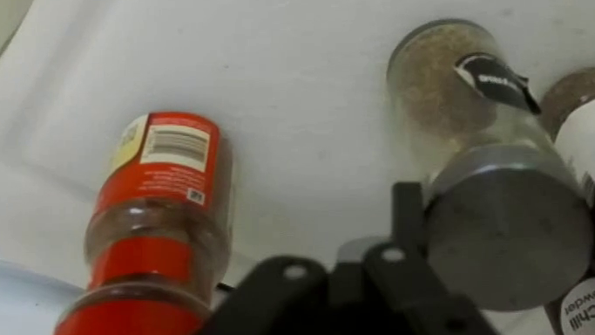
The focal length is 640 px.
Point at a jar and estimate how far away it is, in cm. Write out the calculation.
Position in the image: (510, 229)
Edge pixels: (424, 192), (545, 135)
Span in pixels = √((545 − 424)² + (192 − 135)²) = 134 px
Actual span ≈ 3.6 cm
Distance from the camera = focal length × actual span / span in pixels = 640 × 3.6 / 134 = 17.2 cm
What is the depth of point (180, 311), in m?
0.167
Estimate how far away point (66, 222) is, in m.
0.259
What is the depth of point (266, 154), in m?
0.251
